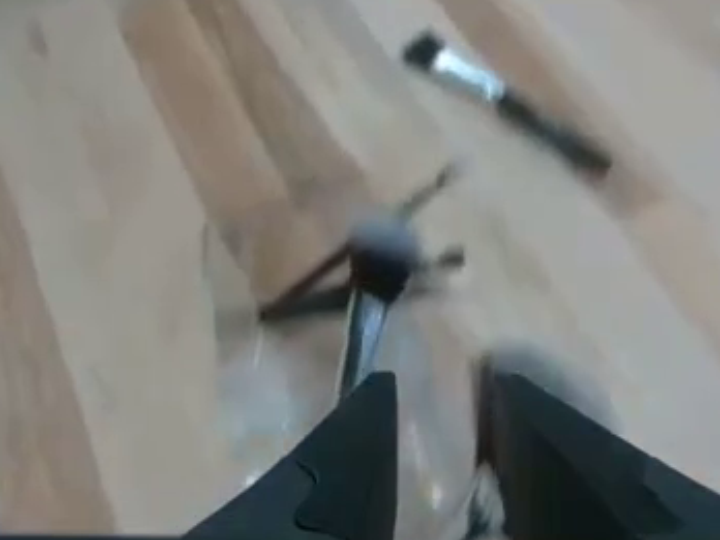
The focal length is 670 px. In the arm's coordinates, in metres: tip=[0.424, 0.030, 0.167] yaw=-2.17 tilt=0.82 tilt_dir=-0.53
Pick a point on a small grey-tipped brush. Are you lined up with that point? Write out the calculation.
Small grey-tipped brush: pixel (427, 52)
Going straight down, the gripper lands at: (437, 522)
Gap right in the picture ≈ 0.002 m
Gap up in the picture ≈ 0.242 m
Picture right, in the arm's axes = (cos(yaw), sin(yaw)) = (cos(-2.17), sin(-2.17)) = (-0.564, -0.826)
Picture up, in the arm's axes = (-sin(yaw), cos(yaw)) = (0.826, -0.564)
Move = gap right × picture right + gap up × picture up = 0.002 × (-0.564, -0.826) + 0.242 × (0.826, -0.564) = (0.199, -0.138) m
New position = tip + move = (0.424, 0.030) + (0.199, -0.138) = (0.623, -0.108) m
Distance to move = √(0.199² + (-0.138)²) = 0.242 m
Lined up (within 0.02 m)? 0.242 ≥ 0.02, so no
